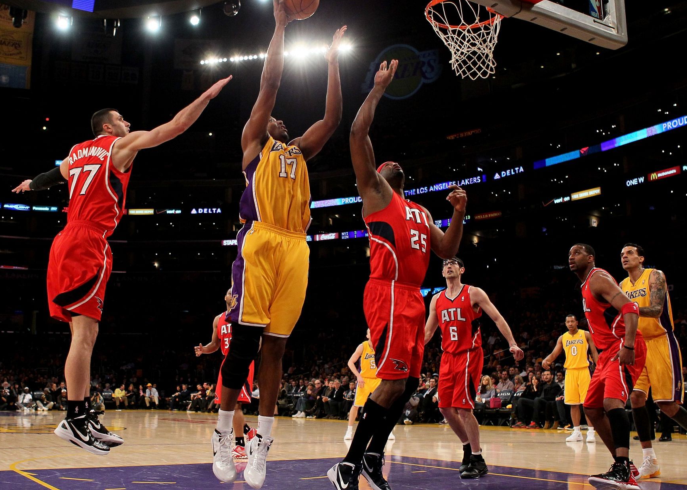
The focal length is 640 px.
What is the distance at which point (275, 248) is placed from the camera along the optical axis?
4296mm

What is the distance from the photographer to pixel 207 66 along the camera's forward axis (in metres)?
34.4

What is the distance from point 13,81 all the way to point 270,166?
31.8m

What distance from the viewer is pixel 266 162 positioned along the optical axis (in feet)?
14.7

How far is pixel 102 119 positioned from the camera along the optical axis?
4984 mm

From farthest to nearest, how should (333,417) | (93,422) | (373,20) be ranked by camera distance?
(373,20) → (333,417) → (93,422)

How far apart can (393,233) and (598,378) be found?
282 centimetres

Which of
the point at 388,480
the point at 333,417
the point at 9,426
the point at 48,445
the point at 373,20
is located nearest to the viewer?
the point at 388,480

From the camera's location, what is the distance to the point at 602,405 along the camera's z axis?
630 centimetres

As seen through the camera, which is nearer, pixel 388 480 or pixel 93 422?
pixel 93 422

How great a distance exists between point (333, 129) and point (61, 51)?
112 ft

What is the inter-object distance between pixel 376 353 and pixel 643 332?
163 inches

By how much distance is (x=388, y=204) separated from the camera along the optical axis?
5075 millimetres

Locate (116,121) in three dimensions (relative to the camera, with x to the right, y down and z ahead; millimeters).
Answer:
(-1790, -975, 5024)

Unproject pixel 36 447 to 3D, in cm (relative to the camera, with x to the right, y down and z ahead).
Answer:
(-447, 295, 924)

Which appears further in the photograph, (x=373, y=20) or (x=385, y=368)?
(x=373, y=20)

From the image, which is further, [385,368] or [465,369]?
[465,369]

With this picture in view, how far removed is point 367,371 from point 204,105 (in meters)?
8.00

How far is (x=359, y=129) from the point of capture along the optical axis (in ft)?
15.8

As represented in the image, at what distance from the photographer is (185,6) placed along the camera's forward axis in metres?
18.8

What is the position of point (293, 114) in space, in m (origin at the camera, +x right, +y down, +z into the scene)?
(-2.89, -7.64, 37.11)

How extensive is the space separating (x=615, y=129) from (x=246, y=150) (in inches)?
1172

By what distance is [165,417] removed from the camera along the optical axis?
19.8 metres
